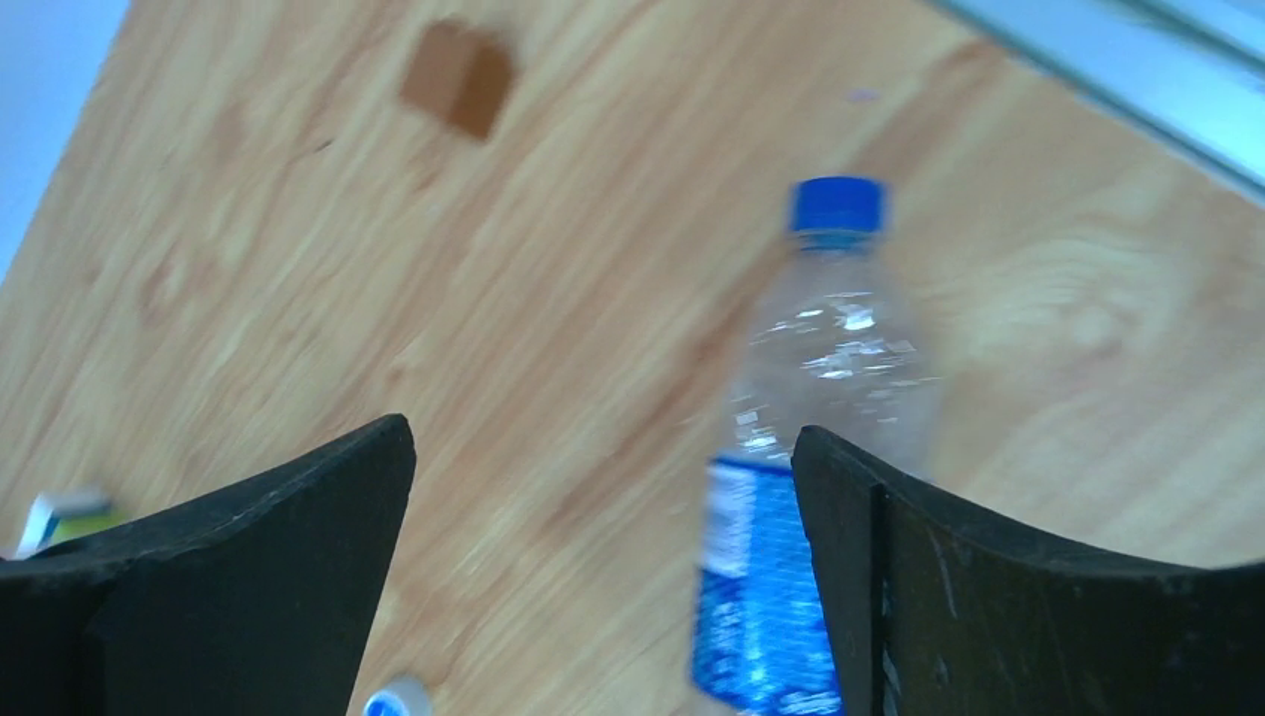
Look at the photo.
Hey, in this wrist-cam shot, is the bottle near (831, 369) down or up from the blue cap near (836, 200)?
=> Down.
Is the blue cap near (836, 200) thinner than 1.2 in across?
=> Yes.
